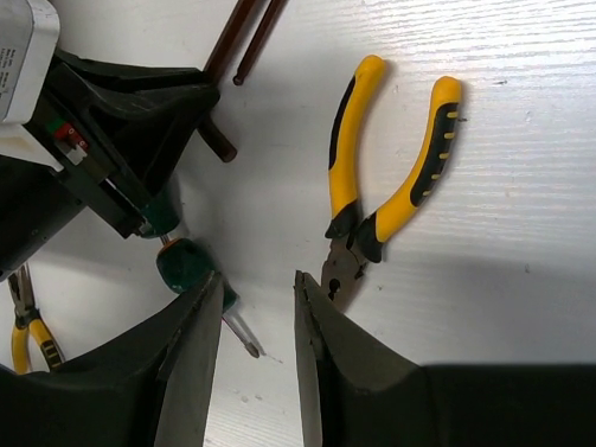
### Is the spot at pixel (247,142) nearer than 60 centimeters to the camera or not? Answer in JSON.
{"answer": true}

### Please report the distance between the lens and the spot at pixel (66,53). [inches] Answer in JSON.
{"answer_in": 8.4}

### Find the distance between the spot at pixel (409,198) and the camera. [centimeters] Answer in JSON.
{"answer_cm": 22.4}

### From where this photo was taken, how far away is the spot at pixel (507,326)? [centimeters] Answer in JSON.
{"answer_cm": 22.7}

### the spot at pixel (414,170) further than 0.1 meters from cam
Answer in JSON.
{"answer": true}

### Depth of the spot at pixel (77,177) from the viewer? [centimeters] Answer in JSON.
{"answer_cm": 19.1}

